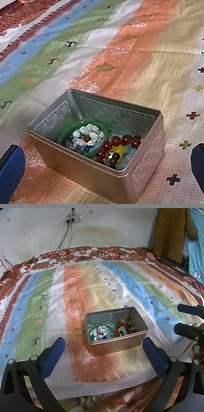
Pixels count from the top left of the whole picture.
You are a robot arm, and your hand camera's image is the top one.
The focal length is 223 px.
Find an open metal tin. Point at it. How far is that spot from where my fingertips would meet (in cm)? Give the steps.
Where the fingertips would meet: pixel (113, 151), depth: about 12.9 cm
Open metal tin: pixel (144, 142), depth: about 20.8 cm
Forward = object depth - fingertip depth = 20.8 - 12.9 = 7.9 cm
Right of the fingertips: about 3.1 cm
Down from the fingertips: about 1.4 cm
Straight-line distance = sqrt(forward^2 + right^2 + down^2) = sqrt(7.9^2 + 3.1^2 + 1.4^2) = 8.6 cm
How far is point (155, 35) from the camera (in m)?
0.531
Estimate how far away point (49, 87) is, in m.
0.431
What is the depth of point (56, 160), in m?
0.250
